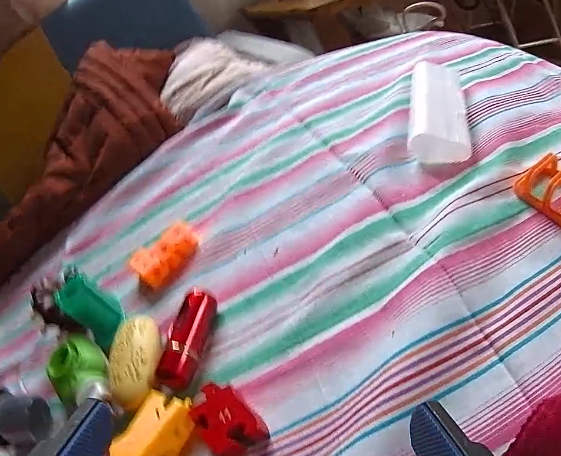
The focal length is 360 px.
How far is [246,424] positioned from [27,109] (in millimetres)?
1010

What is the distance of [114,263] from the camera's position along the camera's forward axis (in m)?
0.351

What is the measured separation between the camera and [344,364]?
0.623 feet

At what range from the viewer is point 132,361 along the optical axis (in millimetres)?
220

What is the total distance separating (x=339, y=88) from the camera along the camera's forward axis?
428 millimetres

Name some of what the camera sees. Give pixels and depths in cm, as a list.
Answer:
- striped bed (321, 249): 26.0 cm

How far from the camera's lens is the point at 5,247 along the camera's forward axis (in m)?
0.411

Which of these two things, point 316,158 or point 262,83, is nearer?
point 316,158

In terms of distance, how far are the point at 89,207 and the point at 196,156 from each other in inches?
6.82

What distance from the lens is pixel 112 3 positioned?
0.762m

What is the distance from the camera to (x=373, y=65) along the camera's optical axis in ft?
1.476

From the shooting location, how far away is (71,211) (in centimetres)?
44.8

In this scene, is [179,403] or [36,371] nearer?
[179,403]

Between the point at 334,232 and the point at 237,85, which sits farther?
the point at 237,85

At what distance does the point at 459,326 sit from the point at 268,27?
1.240 meters

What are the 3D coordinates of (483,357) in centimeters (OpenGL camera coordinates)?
(11.1, -6.4, -16.4)

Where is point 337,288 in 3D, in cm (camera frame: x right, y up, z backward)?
(3.7, -3.9, -23.0)

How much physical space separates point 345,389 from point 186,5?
0.998m
